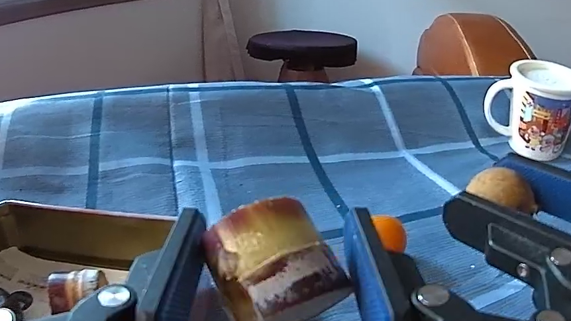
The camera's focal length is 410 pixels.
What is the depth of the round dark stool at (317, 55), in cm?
213.9
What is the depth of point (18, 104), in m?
0.379
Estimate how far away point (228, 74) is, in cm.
245.1
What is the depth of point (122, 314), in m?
0.071
